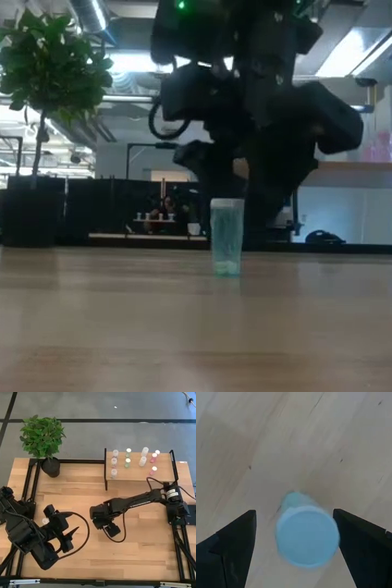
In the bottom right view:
Please say distance from gripper finger tip until the pale bluish-green cap seen at [307, 534]. Report lengths in cm. Tell me briefly.
approx 4 cm

